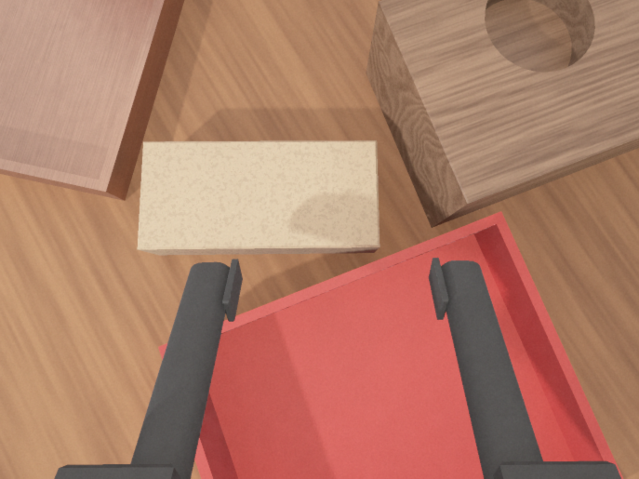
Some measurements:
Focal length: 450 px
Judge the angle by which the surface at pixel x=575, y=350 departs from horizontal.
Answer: Around 0 degrees.
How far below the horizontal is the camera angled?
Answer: Around 83 degrees.
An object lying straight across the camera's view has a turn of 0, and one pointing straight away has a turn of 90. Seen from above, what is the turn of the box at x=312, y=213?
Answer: Around 0 degrees.
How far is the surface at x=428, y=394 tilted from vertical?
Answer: Around 90 degrees.
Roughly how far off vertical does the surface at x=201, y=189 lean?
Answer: Around 90 degrees.
